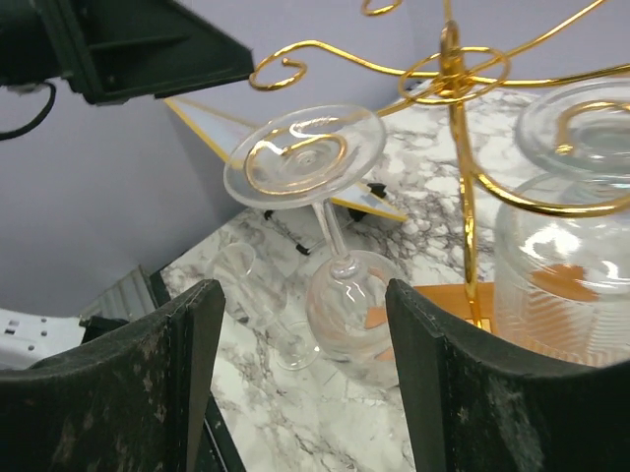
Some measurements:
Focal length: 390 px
What distance separates the point at 306,364 from the point at 302,234 (centimetres)? Roughly is fine.
Answer:
23 cm
Please compute the straight-line distance between the point at 463,109 and the point at 363,88. In centimetres, please. Roughly is fine.
Answer:
66 cm
In terms of distance to the camera, which is greater: the point at 252,352 or the point at 185,147?
Answer:
the point at 185,147
